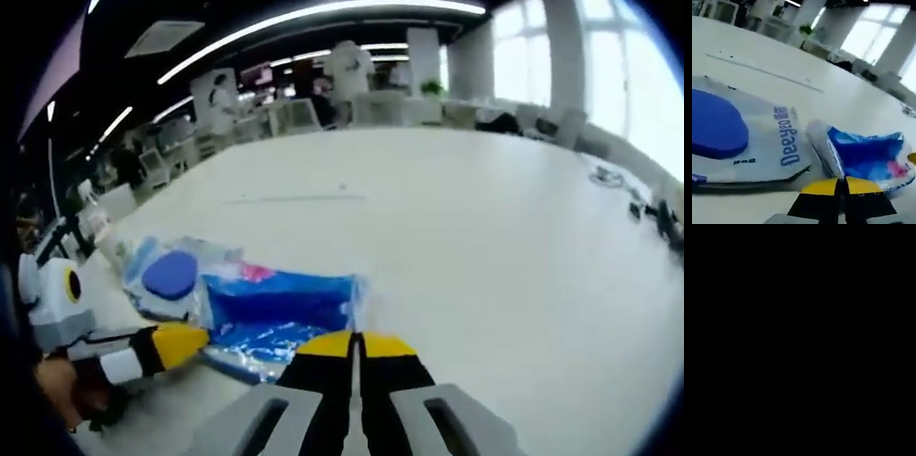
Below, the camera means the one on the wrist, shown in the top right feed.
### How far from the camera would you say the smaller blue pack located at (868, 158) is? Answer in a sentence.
I'd estimate 5.7 in.

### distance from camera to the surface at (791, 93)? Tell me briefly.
About 10.9 in.

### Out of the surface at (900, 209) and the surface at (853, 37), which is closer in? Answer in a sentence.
The surface at (900, 209) is closer to the camera.

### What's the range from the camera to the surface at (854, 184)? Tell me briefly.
Looks like 3.5 in.

